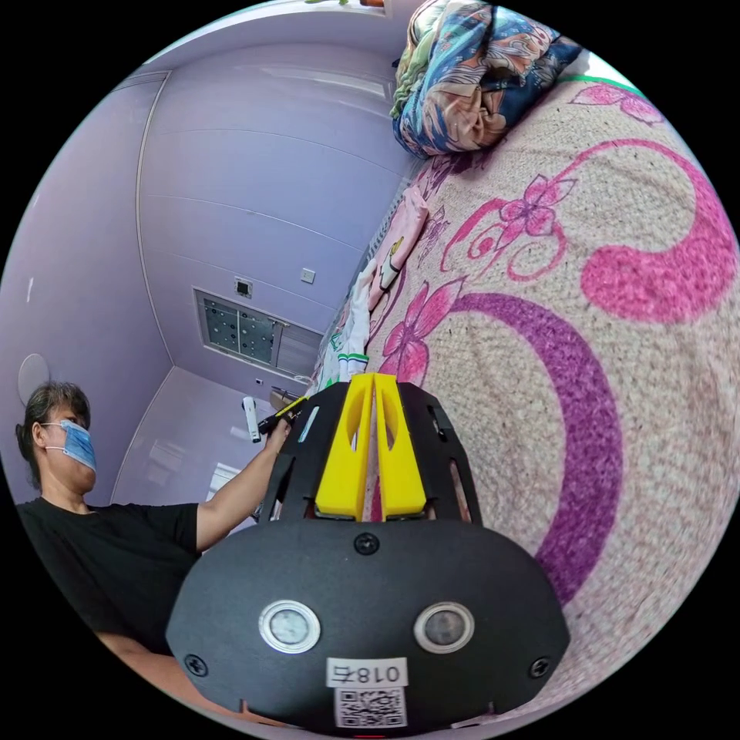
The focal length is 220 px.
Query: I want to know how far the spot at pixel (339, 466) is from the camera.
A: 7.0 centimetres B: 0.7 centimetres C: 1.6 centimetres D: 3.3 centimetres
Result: A
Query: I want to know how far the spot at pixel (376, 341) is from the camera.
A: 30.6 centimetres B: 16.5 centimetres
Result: A
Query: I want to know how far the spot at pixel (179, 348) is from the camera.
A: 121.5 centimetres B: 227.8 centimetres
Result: B
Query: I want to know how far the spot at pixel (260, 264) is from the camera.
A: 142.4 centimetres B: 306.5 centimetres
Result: A
